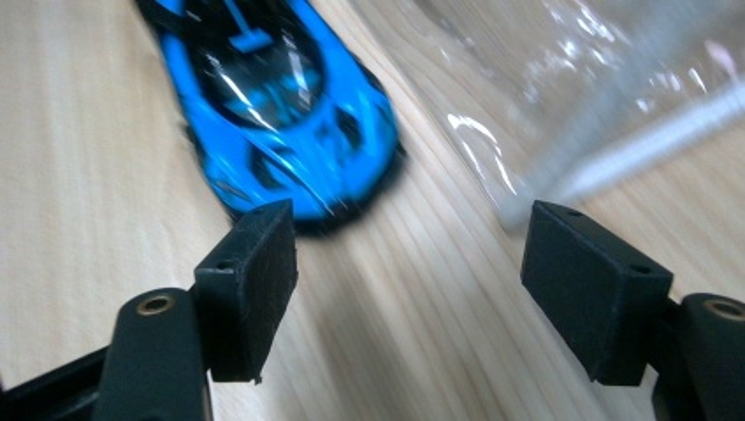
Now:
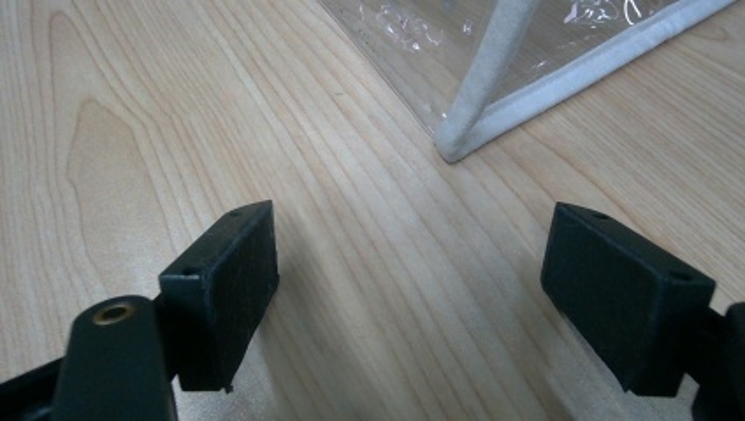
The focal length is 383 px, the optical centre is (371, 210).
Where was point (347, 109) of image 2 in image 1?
[413, 171]
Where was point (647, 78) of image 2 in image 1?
[708, 154]
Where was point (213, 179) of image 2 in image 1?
hidden
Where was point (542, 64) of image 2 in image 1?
[602, 133]
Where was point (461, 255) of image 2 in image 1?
[517, 326]
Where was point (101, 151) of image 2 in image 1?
[192, 199]
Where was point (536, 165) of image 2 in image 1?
hidden
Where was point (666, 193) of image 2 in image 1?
[721, 279]
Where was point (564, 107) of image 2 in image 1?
[622, 181]
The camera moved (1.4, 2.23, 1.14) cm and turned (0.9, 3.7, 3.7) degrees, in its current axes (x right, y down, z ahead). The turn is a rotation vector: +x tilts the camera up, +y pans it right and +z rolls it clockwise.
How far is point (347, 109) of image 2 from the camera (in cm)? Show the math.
In image 1: (413, 171)
Lens distortion: small
With the camera's turn undone = (413, 171) rotated by (-0.9, -3.7, -3.7) degrees = (386, 175)
Disparity in y = 175 − 109 = 66 px
Pixels from centre = 175 − 210 = -35 px
Depth = (focal length × move down − pixels from centre × move ahead) ÷ disparity = (383 × 2.23 − (-35) × 1.14) ÷ 66 = (854.09 − (-39.9)) ÷ 66 = 893.99 ÷ 66 = 13.5 cm
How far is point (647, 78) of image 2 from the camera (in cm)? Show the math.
In image 1: (708, 154)
Lens distortion: small
With the camera's turn undone = (708, 154) rotated by (-0.9, -3.7, -3.7) degrees = (662, 143)
Disparity in y = 143 − 78 = 65 px
Pixels from centre = 143 − 210 = -67 px
Depth = (focal length × move down − pixels from centre × move ahead) ÷ disparity = (383 × 2.23 − (-67) × 1.14) ÷ 65 = (854.09 − (-76.38)) ÷ 65 = 930.47 ÷ 65 = 14.3 cm
